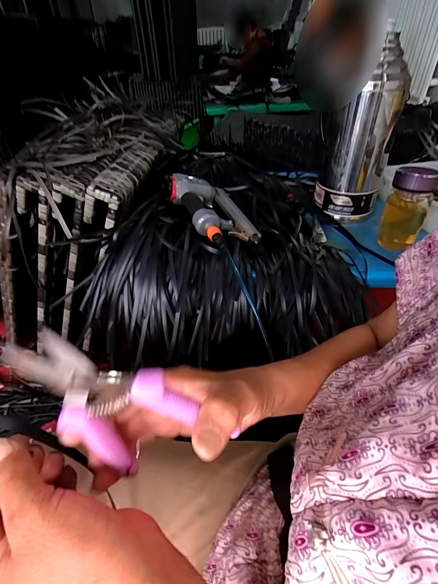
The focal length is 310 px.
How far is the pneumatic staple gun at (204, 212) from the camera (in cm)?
70.0
